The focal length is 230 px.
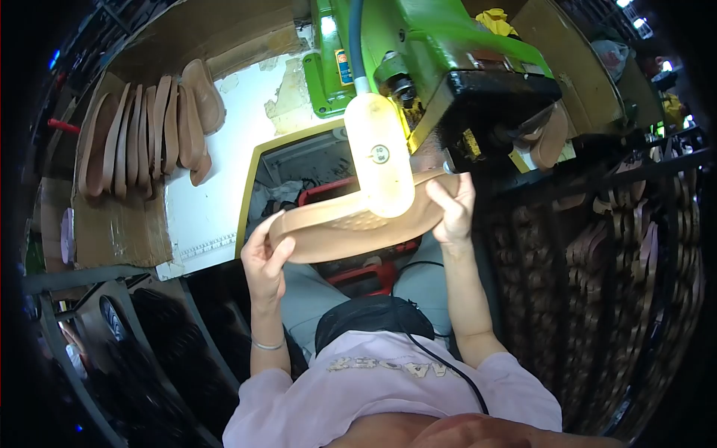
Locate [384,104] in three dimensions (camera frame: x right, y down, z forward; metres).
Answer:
(0.010, -0.072, 0.129)

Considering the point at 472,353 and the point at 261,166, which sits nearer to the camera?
the point at 472,353

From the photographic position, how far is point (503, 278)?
1.016 m

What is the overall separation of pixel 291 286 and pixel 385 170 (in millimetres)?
501

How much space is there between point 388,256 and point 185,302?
0.798 meters

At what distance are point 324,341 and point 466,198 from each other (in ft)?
1.271

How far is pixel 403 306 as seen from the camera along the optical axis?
455mm

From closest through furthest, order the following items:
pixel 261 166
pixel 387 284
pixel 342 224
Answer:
pixel 342 224 → pixel 387 284 → pixel 261 166

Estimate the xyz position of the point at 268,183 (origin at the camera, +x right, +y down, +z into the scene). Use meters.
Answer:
(-0.454, -0.170, 0.967)

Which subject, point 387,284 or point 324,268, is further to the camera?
point 324,268

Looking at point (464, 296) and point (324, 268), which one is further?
point (324, 268)

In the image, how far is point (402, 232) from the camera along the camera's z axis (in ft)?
1.066

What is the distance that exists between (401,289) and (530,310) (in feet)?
2.504

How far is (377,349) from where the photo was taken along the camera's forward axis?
334 millimetres

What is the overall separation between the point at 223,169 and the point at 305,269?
320 millimetres

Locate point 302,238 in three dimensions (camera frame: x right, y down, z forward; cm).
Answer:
(-8.9, 2.3, 29.9)

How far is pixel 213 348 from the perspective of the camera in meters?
0.470

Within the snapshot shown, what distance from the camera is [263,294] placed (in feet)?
0.946

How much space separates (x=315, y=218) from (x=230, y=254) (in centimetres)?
24.3

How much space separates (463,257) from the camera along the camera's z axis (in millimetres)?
330

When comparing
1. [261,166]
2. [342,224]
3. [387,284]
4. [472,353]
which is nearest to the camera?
[342,224]

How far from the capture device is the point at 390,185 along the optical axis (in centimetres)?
14.2

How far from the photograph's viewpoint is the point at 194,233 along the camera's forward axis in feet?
1.269
